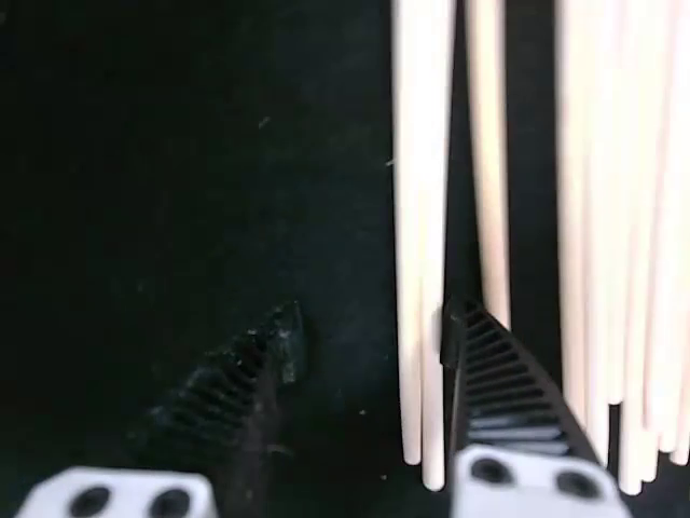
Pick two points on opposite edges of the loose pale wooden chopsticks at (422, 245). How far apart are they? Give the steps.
True span ≈ 1.2 cm
Opposite edges: (395, 245), (444, 245)
Apparent span = 444 - 395 = 49 px
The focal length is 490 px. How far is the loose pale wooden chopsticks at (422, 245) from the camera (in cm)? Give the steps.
Distance from the camera = focal length * true span / apparent span = 490 * 1.2 / 49 = 12.0 cm
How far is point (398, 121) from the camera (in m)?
0.11
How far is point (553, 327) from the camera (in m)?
0.13
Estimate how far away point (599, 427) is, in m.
0.14
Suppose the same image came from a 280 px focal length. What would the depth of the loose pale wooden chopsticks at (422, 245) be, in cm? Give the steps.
Distance from the camera = focal length * true span / apparent span = 280 * 1.2 / 49 = 6.9 cm
